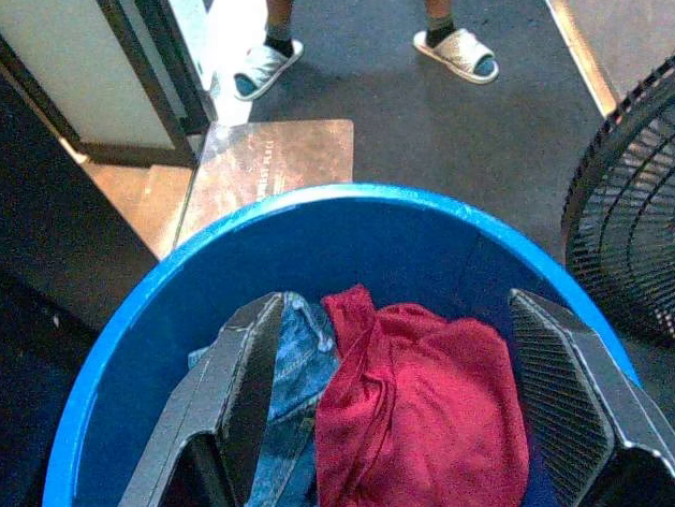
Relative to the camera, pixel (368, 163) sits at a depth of 104.6cm.
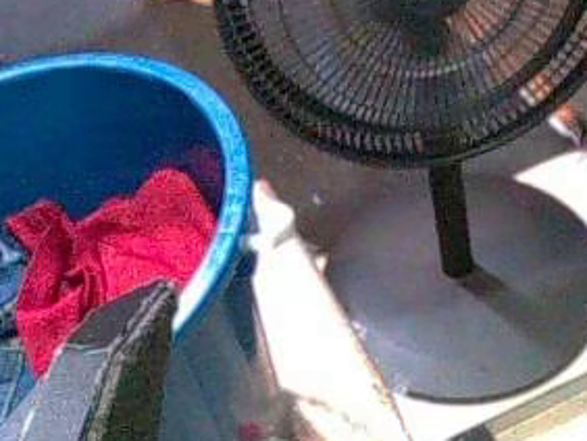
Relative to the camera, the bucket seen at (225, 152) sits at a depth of 49.5cm.
